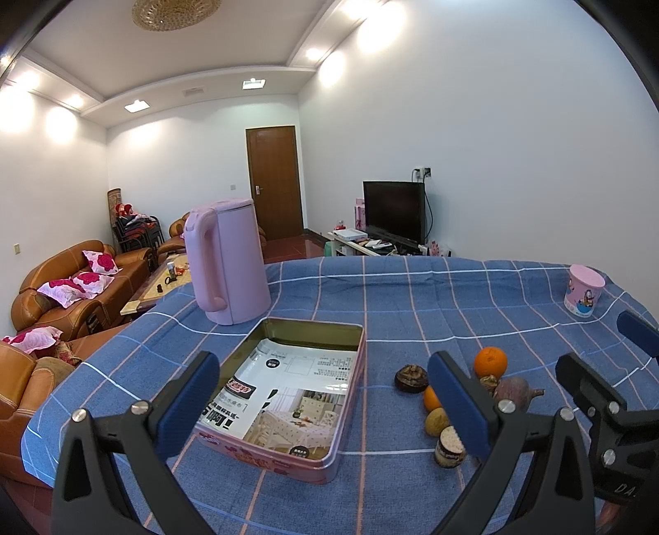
**Question:** What's the depth of the spot at pixel (339, 140) in this frame? Roughly is fine.
**Answer:** Depth: 268 cm.

**Question:** What's the depth of the spot at pixel (140, 290) in this frame? Roughly is fine.
**Answer:** Depth: 150 cm.

**Question:** What's the depth of the spot at pixel (282, 396) in this frame? Roughly is fine.
**Answer:** Depth: 27 cm.

**Question:** What's the depth of the spot at pixel (202, 477) in this frame? Roughly is fine.
**Answer:** Depth: 16 cm.

